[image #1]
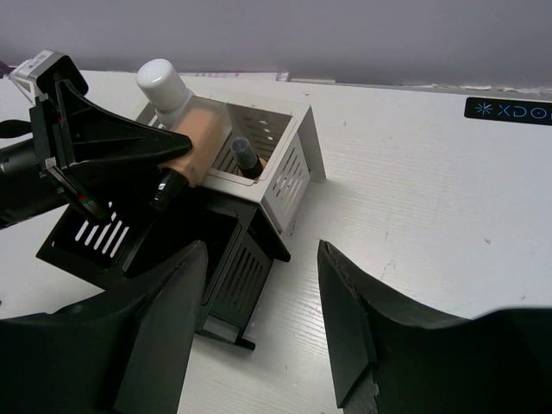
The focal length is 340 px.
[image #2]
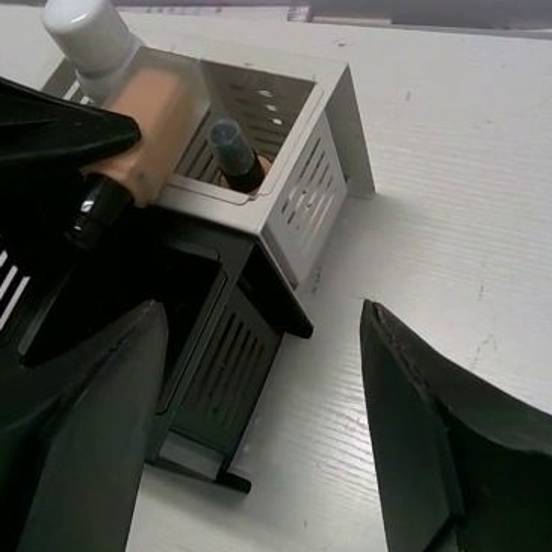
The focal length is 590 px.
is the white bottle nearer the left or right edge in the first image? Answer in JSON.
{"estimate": "left"}
